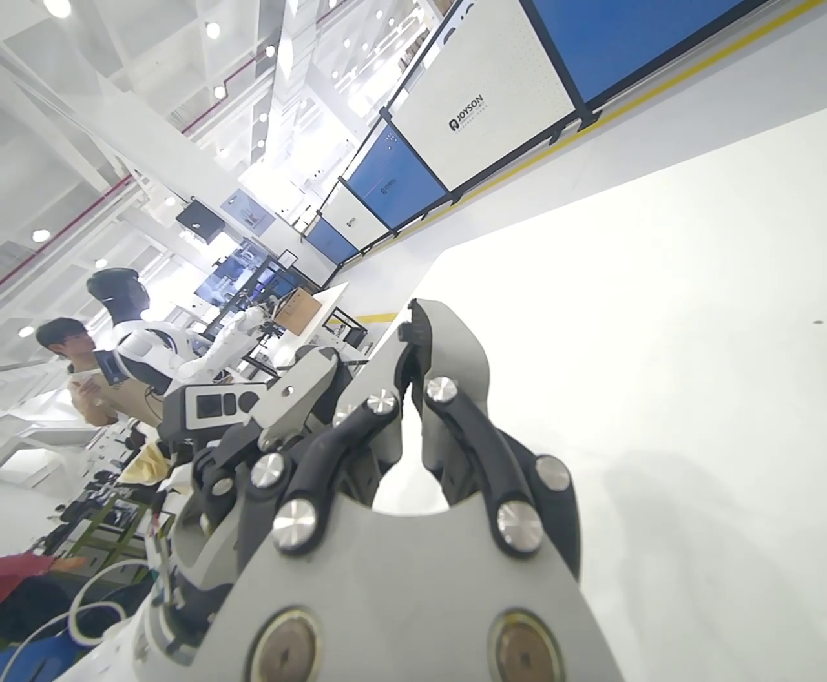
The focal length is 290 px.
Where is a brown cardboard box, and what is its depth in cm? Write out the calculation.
Location: (300, 309)
Edges: (285, 328), (310, 294)
Apparent span = sqrt((310 - 285)**2 + (328 - 294)**2) = 42 px
Actual span ~ 24.0 cm
Distance = focal length * actual span / apparent span = 290 * 24.0 / 42 = 165.7 cm
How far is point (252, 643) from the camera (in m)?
0.046
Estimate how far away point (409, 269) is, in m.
2.756
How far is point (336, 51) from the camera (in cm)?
434.9
